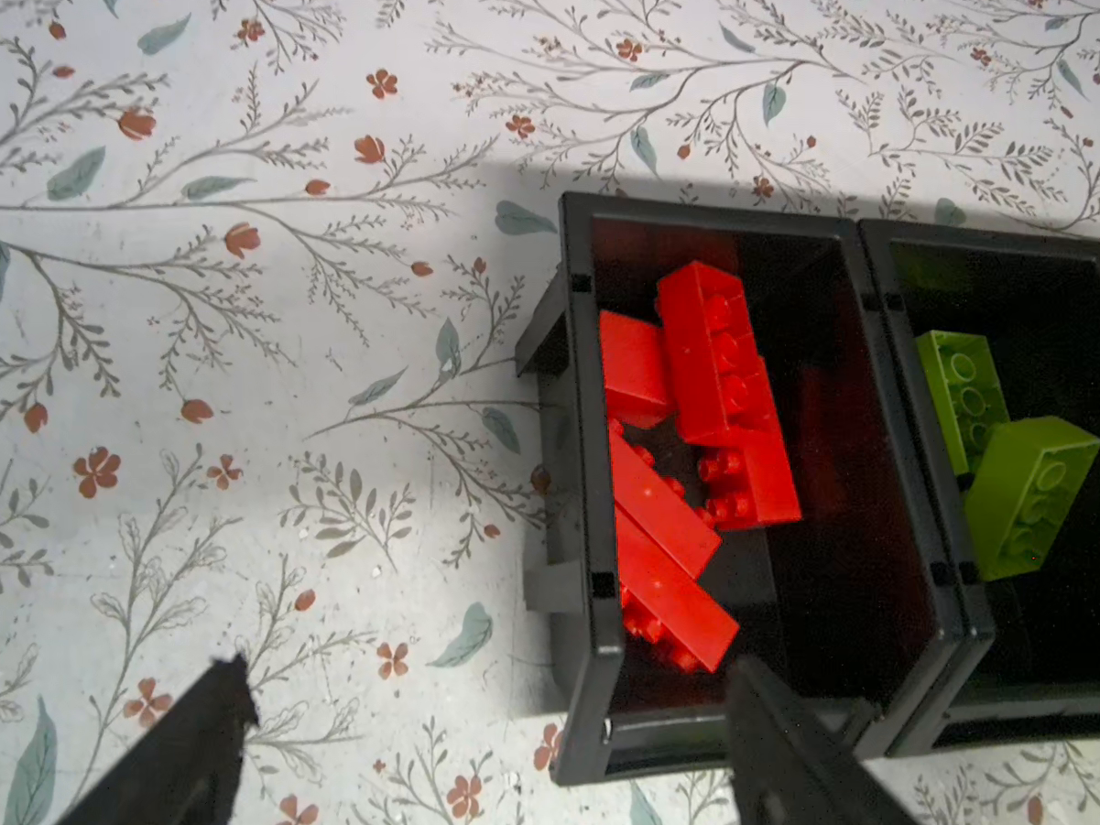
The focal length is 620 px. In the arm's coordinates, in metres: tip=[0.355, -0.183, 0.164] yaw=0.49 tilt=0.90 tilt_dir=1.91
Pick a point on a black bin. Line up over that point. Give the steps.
Black bin: pixel (840, 594)
Going straight down, the gripper lands at: (407, 660)
Gap right in the image: about 0.156 m
Gap up in the image: about 0.020 m
Image right, in the arm's axes = (cos(yaw), sin(yaw)) = (cos(0.49), sin(0.49)) = (0.882, 0.471)
Image up, in the arm's axes = (-sin(yaw), cos(yaw)) = (-0.471, 0.882)
Move = gap right * image right + gap up * image up = 0.156 * (0.882, 0.471) + 0.020 * (-0.471, 0.882) = (0.128, 0.091) m
New position = tip + move = (0.355, -0.183) + (0.128, 0.091) = (0.483, -0.092) m
Length of the move = sqrt(0.128^2 + 0.091^2) = 0.157 m
Lined up already (within 0.02 m)? 0.157 >= 0.02, so no
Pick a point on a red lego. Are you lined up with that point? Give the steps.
Red lego: pixel (638, 396)
Going straight down, the gripper lands at: (407, 660)
Gap right in the image: about 0.085 m
Gap up in the image: about 0.089 m
Image right, in the arm's axes = (cos(yaw), sin(yaw)) = (cos(0.49), sin(0.49)) = (0.882, 0.471)
Image up, in the arm's axes = (-sin(yaw), cos(yaw)) = (-0.471, 0.882)
Move = gap right * image right + gap up * image up = 0.085 * (0.882, 0.471) + 0.089 * (-0.471, 0.882) = (0.033, 0.119) m
New position = tip + move = (0.355, -0.183) + (0.033, 0.119) = (0.388, -0.064) m
Length of the move = sqrt(0.033^2 + 0.119^2) = 0.123 m
Lined up (within 0.02 m)? 0.123 >= 0.02, so no
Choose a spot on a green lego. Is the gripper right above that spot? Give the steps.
Green lego: pixel (1041, 453)
Going straight down, the gripper lands at: (407, 660)
Gap right in the image: about 0.239 m
Gap up in the image: about 0.068 m
Image right, in the arm's axes = (cos(yaw), sin(yaw)) = (cos(0.49), sin(0.49)) = (0.882, 0.471)
Image up, in the arm's axes = (-sin(yaw), cos(yaw)) = (-0.471, 0.882)
Move = gap right * image right + gap up * image up = 0.239 * (0.882, 0.471) + 0.068 * (-0.471, 0.882) = (0.179, 0.173) m
New position = tip + move = (0.355, -0.183) + (0.179, 0.173) = (0.534, -0.010) m
Length of the move = sqrt(0.179^2 + 0.173^2) = 0.249 m
Lined up (within 0.02 m)? 0.249 >= 0.02, so no
